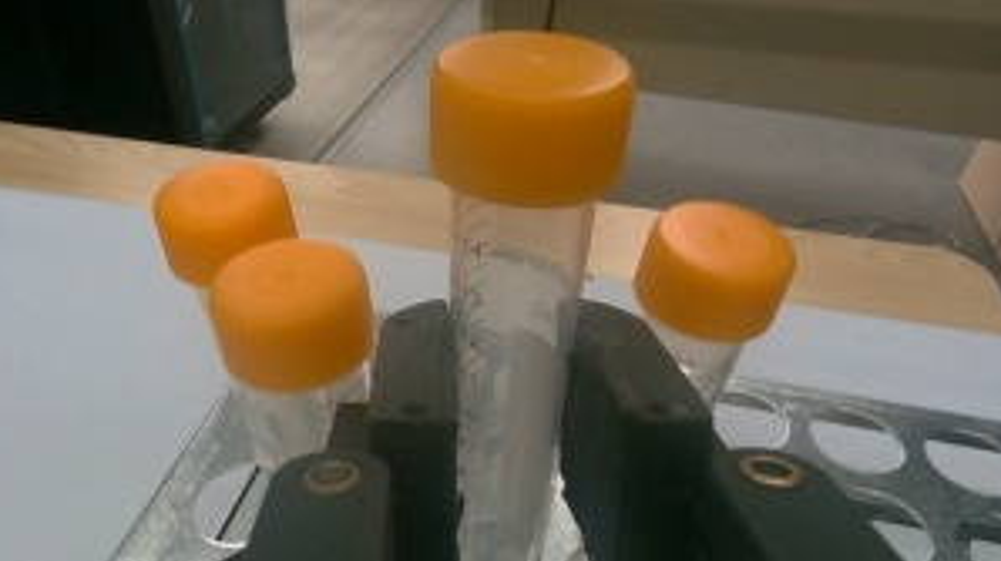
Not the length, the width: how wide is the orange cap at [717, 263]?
0.019 meters
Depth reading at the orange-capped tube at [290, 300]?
0.092 meters
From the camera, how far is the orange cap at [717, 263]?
0.100 meters
